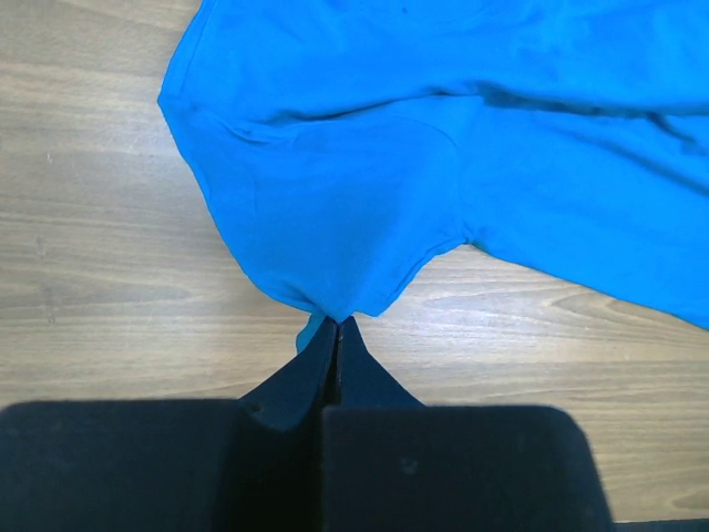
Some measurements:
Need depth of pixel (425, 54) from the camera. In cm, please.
25.8 cm
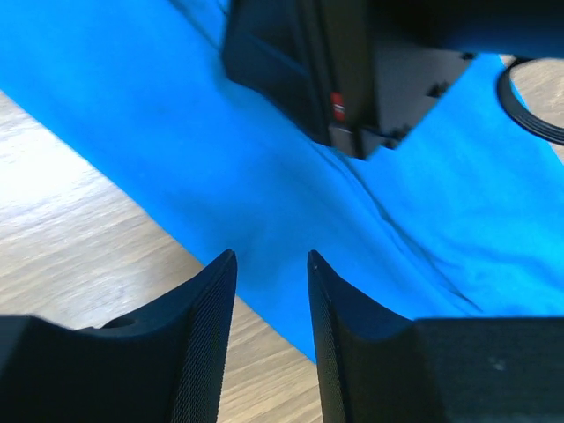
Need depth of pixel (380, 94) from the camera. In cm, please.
7.6 cm
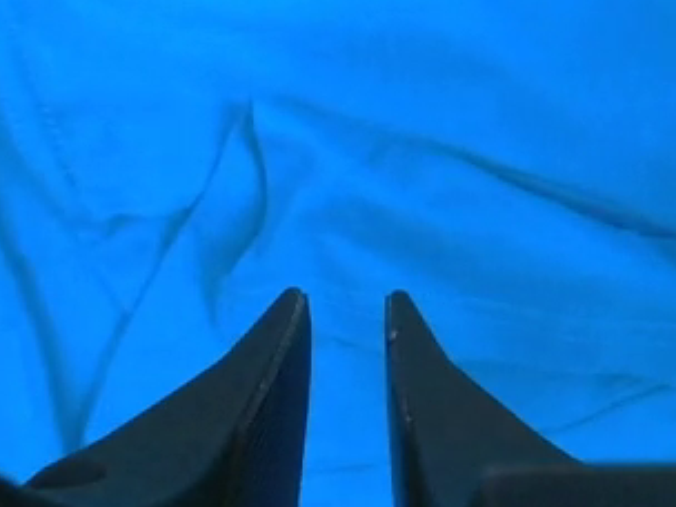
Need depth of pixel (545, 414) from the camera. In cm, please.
26.4 cm
